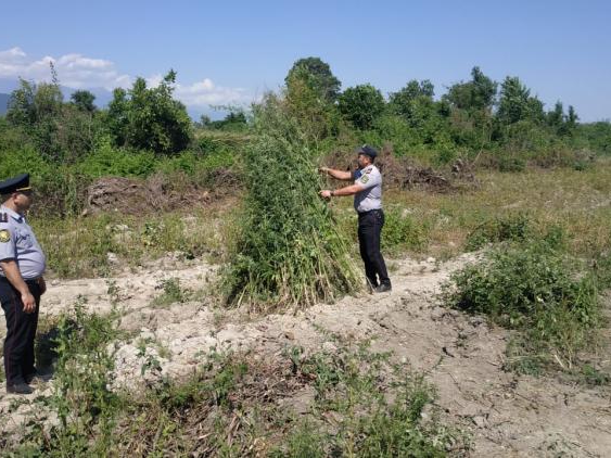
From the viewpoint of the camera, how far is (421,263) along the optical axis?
7514mm

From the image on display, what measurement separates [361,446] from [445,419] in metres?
0.80

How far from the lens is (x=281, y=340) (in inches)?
196

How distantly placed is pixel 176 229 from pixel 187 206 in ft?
9.14

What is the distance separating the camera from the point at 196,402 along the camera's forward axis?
3984mm

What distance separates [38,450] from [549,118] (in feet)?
90.2

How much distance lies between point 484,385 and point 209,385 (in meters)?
2.10

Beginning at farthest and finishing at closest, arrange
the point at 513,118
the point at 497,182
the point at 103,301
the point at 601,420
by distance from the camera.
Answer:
the point at 513,118
the point at 497,182
the point at 103,301
the point at 601,420

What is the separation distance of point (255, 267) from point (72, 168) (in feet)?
22.7

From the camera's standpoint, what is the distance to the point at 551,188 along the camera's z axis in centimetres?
1356

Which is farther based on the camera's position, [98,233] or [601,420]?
[98,233]

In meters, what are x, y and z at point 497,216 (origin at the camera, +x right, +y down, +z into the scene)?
(3.19, -0.21, 9.53)

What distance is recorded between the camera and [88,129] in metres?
14.1

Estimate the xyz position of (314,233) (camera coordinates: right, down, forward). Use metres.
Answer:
(0.09, 0.05, 5.74)

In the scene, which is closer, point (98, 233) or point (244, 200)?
point (244, 200)

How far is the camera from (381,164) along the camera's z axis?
541 inches

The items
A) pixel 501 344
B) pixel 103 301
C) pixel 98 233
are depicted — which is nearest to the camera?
pixel 501 344

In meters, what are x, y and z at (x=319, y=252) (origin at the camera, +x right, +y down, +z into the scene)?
(0.14, 0.23, 5.71)

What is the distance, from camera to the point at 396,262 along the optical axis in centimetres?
752

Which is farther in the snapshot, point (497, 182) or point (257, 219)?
point (497, 182)

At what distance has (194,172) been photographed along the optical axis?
1195cm

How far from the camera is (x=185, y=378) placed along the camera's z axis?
432cm

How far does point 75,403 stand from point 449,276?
3912 millimetres
